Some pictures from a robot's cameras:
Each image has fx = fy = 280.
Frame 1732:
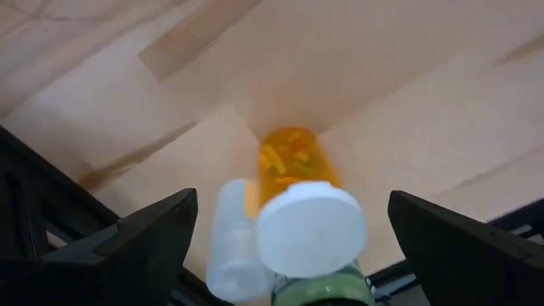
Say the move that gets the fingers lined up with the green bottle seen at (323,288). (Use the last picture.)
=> Right: 1 in / down: 2 in.
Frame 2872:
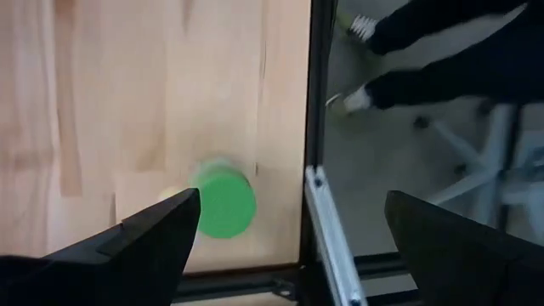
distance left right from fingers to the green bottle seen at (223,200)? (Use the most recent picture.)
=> Left: 2 in.
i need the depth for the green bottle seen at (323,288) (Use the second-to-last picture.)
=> 5 in.
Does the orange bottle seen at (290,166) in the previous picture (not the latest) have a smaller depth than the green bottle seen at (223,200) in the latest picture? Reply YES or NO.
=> YES.
